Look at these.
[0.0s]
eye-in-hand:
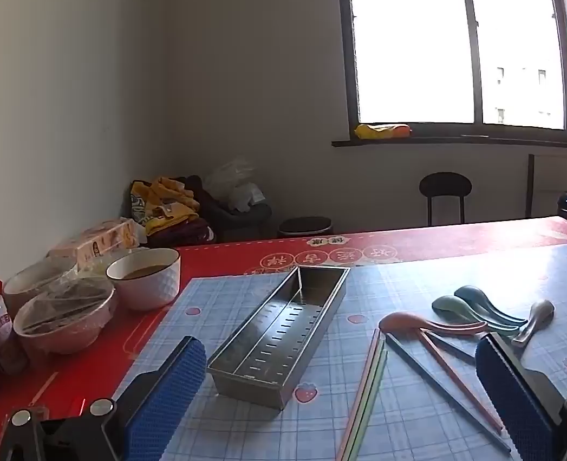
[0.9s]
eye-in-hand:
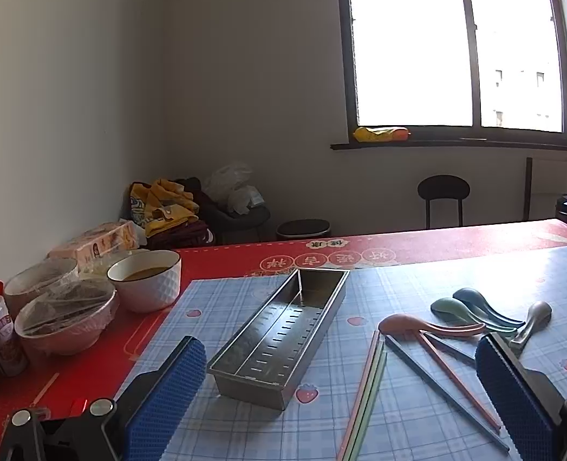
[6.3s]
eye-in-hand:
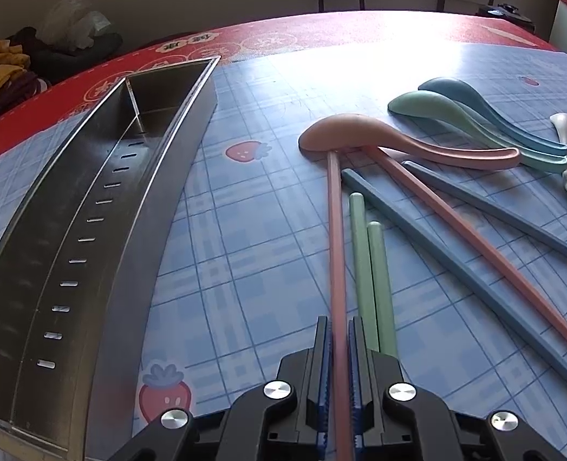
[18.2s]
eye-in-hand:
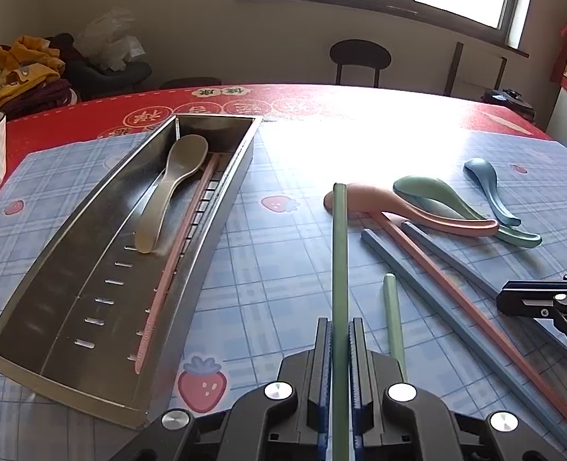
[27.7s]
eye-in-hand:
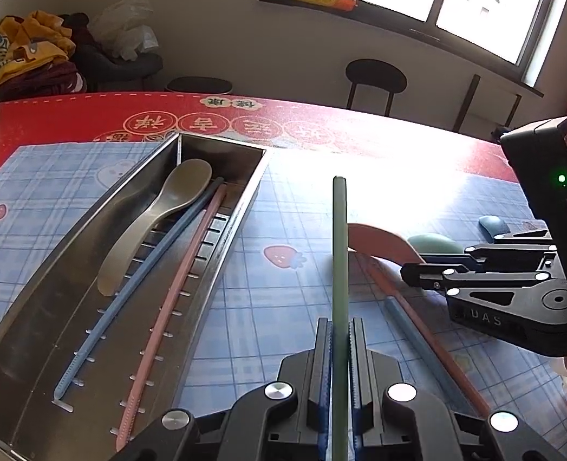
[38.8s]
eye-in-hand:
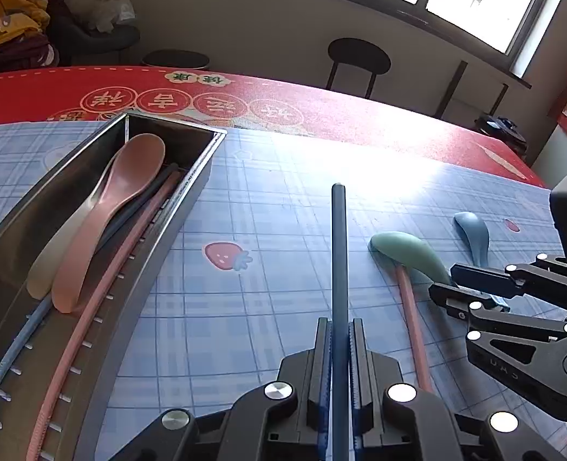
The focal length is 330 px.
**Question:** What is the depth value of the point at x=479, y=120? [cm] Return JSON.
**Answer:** {"value_cm": 123.8}

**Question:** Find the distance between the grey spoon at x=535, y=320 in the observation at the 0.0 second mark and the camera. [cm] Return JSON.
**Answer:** {"value_cm": 34.2}

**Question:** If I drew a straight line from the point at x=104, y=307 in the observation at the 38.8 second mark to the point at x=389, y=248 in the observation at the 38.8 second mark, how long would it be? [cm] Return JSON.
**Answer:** {"value_cm": 19.7}

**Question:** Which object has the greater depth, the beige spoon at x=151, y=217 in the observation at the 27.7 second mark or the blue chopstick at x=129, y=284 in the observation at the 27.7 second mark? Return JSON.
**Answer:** {"value": "beige spoon"}

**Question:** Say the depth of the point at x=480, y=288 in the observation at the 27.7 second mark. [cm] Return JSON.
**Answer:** {"value_cm": 15.9}

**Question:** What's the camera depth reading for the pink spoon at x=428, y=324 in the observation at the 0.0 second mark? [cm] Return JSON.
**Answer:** {"value_cm": 39.4}

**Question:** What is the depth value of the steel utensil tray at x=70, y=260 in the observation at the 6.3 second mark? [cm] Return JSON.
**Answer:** {"value_cm": 17.1}

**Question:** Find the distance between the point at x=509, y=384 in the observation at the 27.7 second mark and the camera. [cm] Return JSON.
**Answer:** {"value_cm": 16.9}

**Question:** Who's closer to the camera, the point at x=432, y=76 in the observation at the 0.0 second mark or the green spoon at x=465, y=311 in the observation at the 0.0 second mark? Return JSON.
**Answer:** {"value": "green spoon at x=465, y=311 in the observation at the 0.0 second mark"}

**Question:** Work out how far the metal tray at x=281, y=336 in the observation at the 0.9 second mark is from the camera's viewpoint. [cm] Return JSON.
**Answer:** {"value_cm": 44.8}

